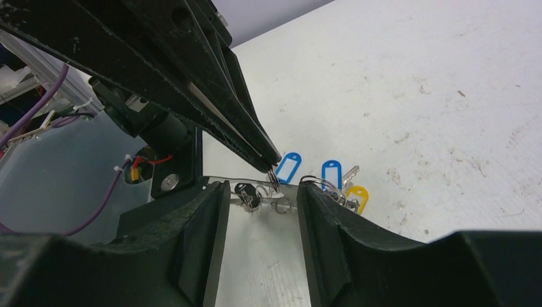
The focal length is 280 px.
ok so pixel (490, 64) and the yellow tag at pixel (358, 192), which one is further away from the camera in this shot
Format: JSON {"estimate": "pixel (490, 64)"}
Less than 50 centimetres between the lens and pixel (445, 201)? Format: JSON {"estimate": true}
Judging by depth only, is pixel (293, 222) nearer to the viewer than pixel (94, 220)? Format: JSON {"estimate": true}
